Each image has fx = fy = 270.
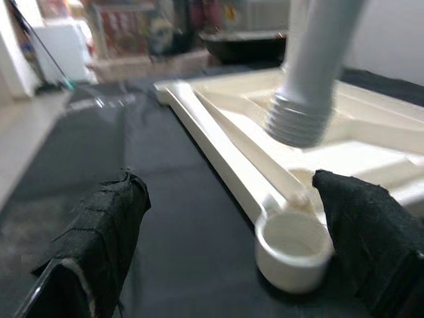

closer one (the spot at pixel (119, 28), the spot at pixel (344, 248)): the spot at pixel (344, 248)
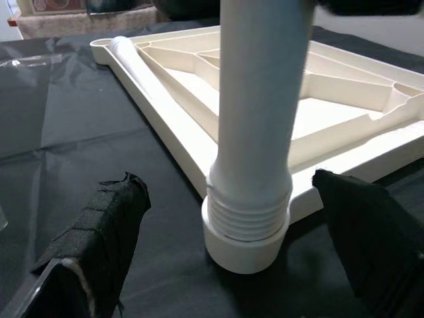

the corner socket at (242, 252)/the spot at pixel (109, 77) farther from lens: the spot at pixel (109, 77)
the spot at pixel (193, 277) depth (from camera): 18.0 cm
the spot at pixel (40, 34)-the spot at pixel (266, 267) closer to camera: the spot at pixel (266, 267)
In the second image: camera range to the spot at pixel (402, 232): 6.2 cm
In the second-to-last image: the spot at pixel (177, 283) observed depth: 22.8 cm
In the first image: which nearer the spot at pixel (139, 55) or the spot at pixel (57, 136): the spot at pixel (57, 136)
